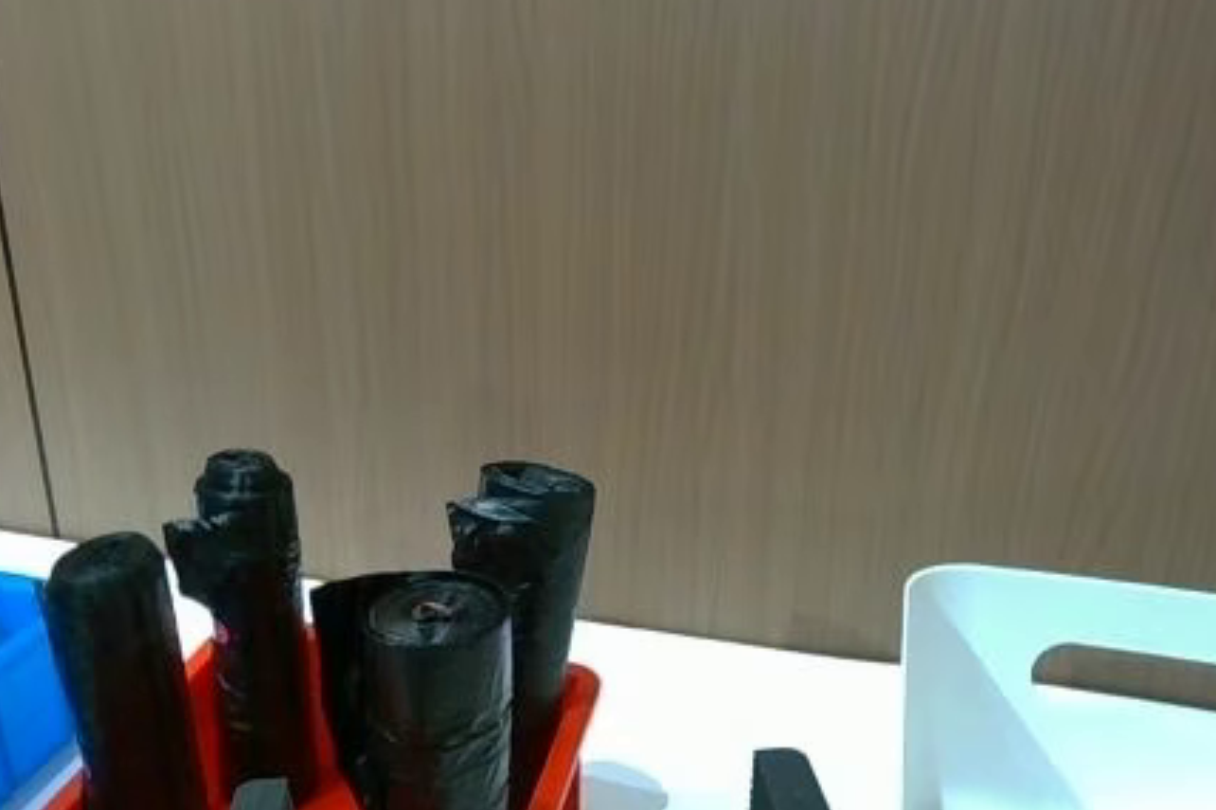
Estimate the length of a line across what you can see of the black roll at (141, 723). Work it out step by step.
Actual span ≈ 3.6 cm
Edge pixels: (78, 733), (188, 717)
Span in pixels = √((188 − 78)² + (733 − 717)²) = 111 px
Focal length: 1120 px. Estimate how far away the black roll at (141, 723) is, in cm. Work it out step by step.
Distance = focal length × actual span ÷ span in pixels = 1120 × 3.6 ÷ 111 = 36.3 cm
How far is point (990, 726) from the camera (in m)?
0.481
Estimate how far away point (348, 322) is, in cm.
64.1
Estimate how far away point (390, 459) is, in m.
0.663
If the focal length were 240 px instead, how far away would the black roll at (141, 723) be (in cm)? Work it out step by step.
Distance = focal length × actual span ÷ span in pixels = 240 × 3.6 ÷ 111 = 7.8 cm
